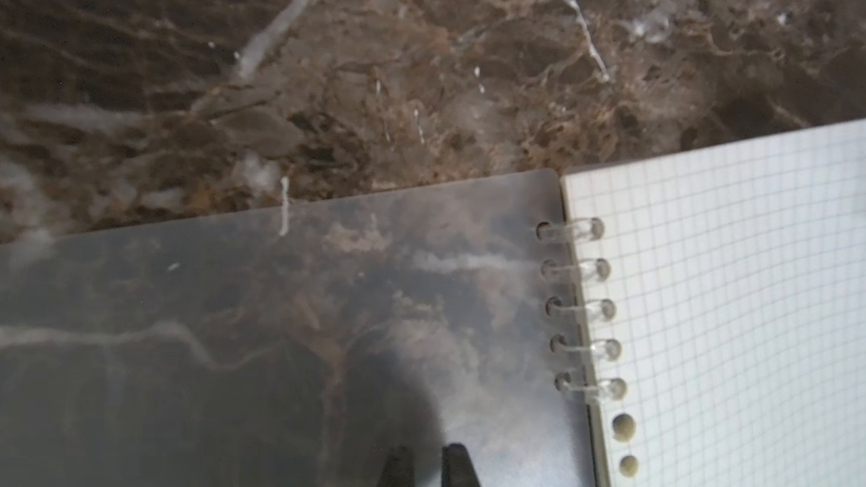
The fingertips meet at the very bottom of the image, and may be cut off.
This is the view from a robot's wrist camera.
(1) gripper to the small white notebook near [798, 254]: go left or go right? Answer in a sentence.
Solution: To line up with the small white notebook near [798, 254], the gripper must shift right.
(2) Would a 0.024 meters advance of the TCP along its approach vector fall short of the small white notebook near [798, 254]?
Solution: yep
(3) Robot, how far up or down in your own frame do you need to shift to line up with the small white notebook near [798, 254] in m? Answer in a sentence.
Solution: In the end effector frame, the vertical misalignment between the approach axis and the small white notebook near [798, 254] is 0.025 meters up.
